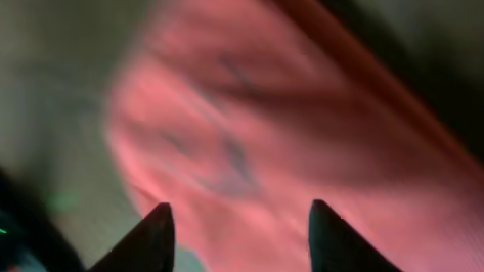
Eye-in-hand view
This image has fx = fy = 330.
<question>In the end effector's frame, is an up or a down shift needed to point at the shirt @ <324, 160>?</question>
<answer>Down.</answer>
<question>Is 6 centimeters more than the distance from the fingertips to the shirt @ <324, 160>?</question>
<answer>Nope.</answer>
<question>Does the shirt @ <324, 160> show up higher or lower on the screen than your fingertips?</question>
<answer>Higher.</answer>
